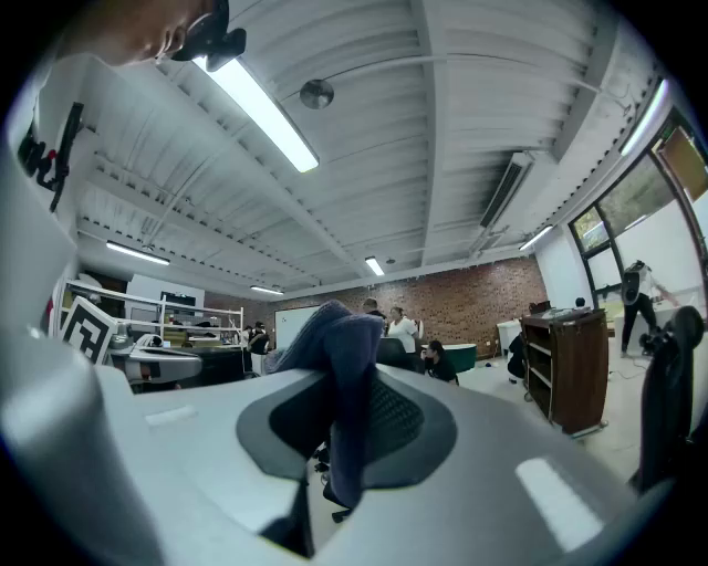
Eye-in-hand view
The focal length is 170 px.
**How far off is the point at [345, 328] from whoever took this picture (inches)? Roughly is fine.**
4 in

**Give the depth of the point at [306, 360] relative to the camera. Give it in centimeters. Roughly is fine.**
9 cm

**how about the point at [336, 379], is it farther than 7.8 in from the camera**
no

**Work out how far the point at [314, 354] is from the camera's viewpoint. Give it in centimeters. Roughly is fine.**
9 cm

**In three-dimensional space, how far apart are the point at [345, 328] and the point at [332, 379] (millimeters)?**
33 mm

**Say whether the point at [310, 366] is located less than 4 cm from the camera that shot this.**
no

